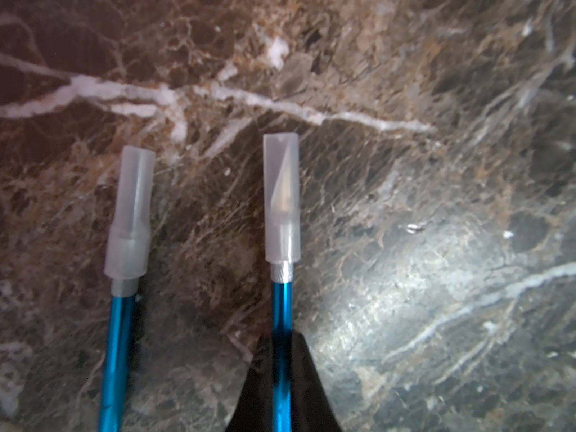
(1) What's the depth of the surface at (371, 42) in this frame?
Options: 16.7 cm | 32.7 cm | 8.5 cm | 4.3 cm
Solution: 8.5 cm
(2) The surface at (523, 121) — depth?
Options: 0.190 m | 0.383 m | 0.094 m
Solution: 0.094 m
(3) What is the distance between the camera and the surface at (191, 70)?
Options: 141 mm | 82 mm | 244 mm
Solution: 82 mm
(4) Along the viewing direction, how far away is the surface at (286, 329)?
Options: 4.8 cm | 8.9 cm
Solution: 8.9 cm
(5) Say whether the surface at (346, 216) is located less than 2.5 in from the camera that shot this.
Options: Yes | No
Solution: No
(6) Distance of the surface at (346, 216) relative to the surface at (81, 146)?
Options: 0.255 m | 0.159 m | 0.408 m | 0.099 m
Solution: 0.099 m
